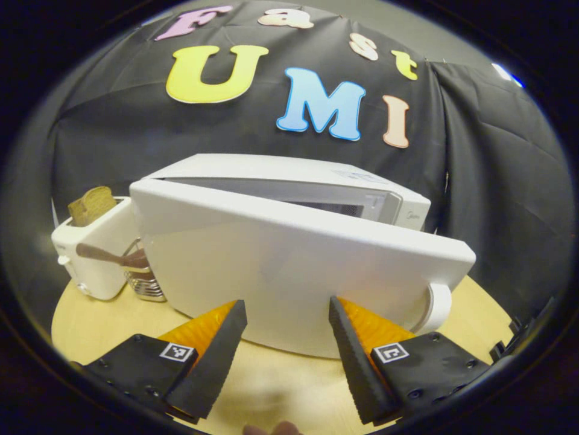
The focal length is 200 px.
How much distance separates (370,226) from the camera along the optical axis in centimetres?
13.7

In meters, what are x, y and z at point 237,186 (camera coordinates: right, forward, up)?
(-0.061, 0.222, 0.042)

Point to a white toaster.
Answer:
[92, 266]

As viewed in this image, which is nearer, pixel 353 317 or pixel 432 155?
pixel 353 317

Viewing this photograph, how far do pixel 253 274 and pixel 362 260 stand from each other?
0.10 metres

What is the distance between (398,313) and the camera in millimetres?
147

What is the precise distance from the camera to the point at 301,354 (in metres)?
0.25

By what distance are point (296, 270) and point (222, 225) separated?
0.240 feet

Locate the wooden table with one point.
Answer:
[101,308]

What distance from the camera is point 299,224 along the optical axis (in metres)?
0.13

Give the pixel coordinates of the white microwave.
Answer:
(294, 172)

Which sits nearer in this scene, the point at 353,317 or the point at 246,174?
the point at 353,317

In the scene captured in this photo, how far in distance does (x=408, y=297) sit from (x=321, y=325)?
0.10m

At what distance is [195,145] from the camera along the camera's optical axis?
0.55 m

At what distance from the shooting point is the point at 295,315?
0.18 metres

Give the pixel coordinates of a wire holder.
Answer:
(143, 287)

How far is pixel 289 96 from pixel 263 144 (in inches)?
9.47

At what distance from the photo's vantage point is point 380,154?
79.6 centimetres

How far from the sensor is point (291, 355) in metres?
0.25

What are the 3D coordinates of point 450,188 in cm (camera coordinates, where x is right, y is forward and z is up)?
(92.5, 80.5, 19.3)

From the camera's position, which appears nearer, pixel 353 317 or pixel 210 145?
pixel 353 317
